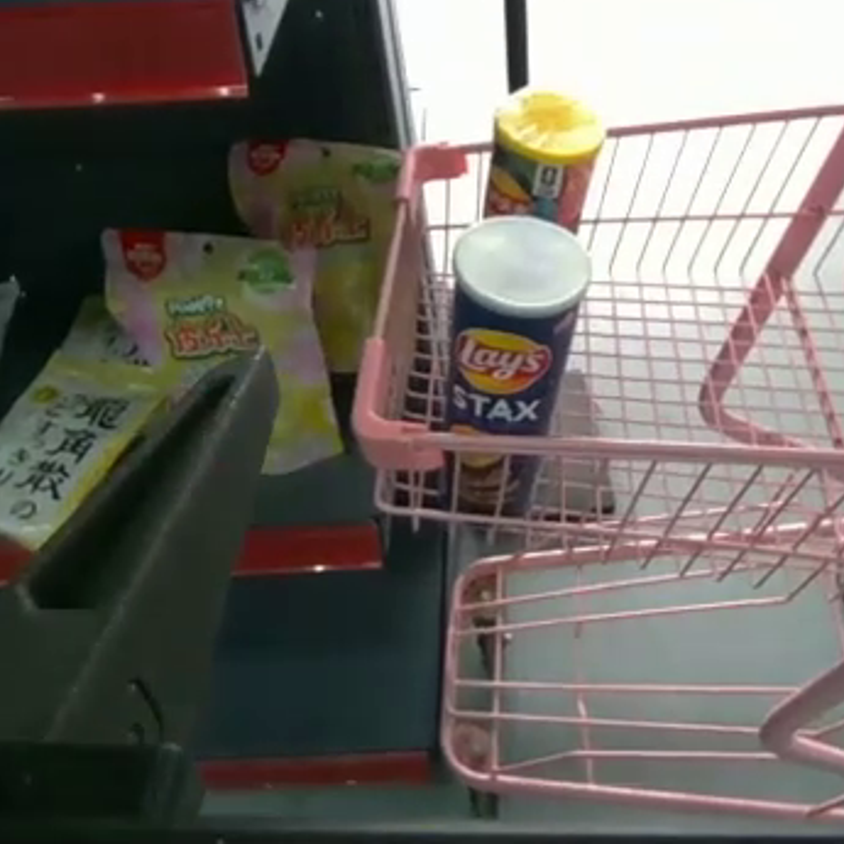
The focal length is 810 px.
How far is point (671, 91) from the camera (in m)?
2.238
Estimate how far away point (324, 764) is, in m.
0.924
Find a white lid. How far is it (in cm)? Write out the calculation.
Pixel: (519, 260)
Edge pixels: (456, 266), (588, 266)
Apparent span = 588 − 456 = 132 px
Real span ≈ 6.5 cm
Distance from the camera = focal length × real span ÷ apparent span = 810 × 6.5 ÷ 132 = 39.9 cm
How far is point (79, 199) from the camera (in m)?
0.756
